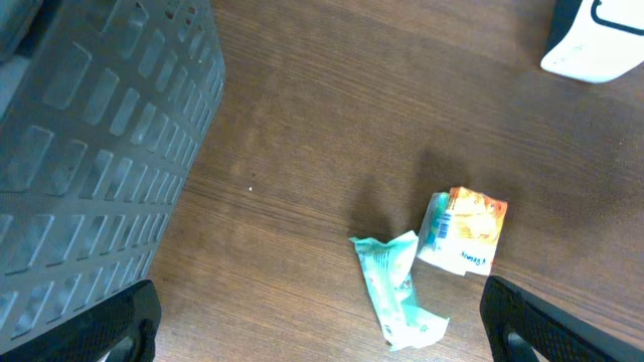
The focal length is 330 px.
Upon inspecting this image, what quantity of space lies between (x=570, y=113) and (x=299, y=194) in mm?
347

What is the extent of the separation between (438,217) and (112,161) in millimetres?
287

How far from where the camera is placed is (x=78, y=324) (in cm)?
6.7

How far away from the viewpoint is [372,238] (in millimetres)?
362

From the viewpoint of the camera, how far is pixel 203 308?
1.131 ft

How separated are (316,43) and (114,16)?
0.28 metres

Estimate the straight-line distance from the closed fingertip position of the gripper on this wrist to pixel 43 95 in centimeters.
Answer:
12.2

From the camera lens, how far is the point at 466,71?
399 mm

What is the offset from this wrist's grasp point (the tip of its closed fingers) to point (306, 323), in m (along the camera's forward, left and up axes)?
(0.253, 0.017, -0.117)

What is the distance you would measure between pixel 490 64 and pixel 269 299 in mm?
382

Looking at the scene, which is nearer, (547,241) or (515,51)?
(547,241)

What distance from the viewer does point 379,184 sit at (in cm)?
37.3

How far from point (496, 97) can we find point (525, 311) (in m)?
0.38

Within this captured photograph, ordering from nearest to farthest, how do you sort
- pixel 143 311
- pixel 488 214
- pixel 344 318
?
pixel 143 311 < pixel 488 214 < pixel 344 318

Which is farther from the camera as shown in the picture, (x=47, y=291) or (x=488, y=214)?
(x=488, y=214)

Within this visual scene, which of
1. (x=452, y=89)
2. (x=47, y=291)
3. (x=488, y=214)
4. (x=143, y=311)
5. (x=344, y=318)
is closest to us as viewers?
(x=143, y=311)

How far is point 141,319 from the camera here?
86 mm

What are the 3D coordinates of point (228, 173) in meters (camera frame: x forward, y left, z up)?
(0.365, 0.105, 0.010)

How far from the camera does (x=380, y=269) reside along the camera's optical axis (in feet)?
1.06

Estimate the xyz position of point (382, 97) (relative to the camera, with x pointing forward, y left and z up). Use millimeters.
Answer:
(388, -71, 101)

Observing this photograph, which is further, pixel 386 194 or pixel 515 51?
pixel 515 51

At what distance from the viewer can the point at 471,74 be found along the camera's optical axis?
0.40 meters

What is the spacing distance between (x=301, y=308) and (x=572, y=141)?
377mm

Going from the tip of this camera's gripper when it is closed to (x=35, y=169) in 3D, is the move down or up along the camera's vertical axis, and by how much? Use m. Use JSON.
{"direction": "up", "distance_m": 0.039}

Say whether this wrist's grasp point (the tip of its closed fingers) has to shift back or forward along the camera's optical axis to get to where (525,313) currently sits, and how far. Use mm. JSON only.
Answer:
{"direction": "back", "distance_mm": 19}

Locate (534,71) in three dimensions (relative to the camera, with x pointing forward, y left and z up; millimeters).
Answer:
(403, -264, 137)

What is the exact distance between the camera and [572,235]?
14.83 inches
